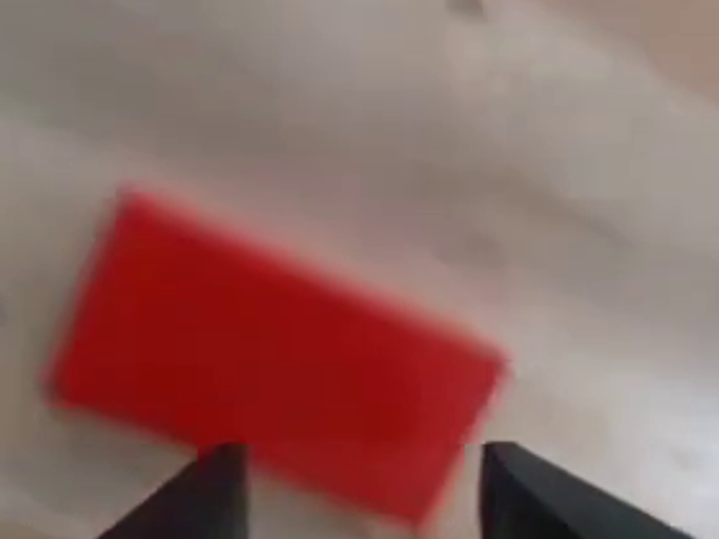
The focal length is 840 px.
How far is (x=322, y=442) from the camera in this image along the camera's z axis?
0.448 ft

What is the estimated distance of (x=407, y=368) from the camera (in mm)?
138

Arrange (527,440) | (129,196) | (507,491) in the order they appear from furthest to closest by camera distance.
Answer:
1. (527,440)
2. (129,196)
3. (507,491)

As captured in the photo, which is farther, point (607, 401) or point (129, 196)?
point (607, 401)

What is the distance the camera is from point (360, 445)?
0.14 meters

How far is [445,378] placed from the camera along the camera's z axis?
14.0 centimetres

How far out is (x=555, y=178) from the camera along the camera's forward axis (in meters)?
0.14

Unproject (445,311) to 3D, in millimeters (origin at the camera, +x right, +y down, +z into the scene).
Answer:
(14, 7, 138)

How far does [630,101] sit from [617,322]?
3.6cm

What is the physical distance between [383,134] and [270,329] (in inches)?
1.37

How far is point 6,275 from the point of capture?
12.0 centimetres

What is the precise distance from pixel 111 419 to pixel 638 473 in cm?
9.4

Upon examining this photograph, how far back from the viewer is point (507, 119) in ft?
0.44

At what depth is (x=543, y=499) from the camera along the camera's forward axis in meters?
0.09

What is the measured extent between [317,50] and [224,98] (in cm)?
1.5

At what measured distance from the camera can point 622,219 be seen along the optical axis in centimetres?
14.3

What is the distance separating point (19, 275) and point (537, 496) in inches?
3.13

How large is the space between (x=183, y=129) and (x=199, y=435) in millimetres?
48

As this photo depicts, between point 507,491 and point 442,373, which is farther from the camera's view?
point 442,373

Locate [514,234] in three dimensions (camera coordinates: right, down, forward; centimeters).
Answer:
(2.5, -0.5, 13.9)

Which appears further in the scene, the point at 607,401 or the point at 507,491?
the point at 607,401

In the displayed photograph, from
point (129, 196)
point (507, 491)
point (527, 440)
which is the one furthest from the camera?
point (527, 440)

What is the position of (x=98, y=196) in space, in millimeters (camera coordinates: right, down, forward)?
(-38, -11, 122)
